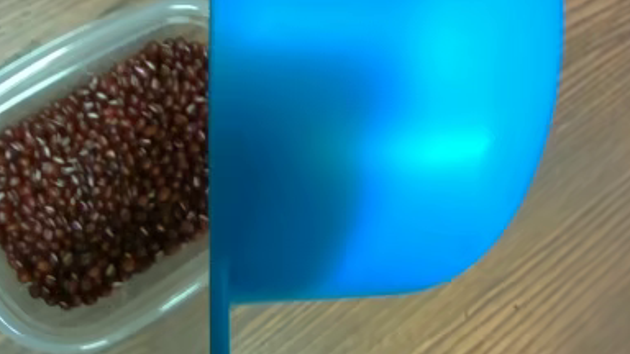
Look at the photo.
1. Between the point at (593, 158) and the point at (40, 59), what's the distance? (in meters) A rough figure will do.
Straight line: 0.40 meters.
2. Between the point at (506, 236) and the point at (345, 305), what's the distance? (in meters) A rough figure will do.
Straight line: 0.14 meters.
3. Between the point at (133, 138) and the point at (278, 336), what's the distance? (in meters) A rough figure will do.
Straight line: 0.15 meters.
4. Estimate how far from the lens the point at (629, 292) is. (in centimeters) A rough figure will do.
About 46 centimeters from the camera.
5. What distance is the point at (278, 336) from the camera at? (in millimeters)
320 millimeters or so.
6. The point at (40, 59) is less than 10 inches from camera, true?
Yes.
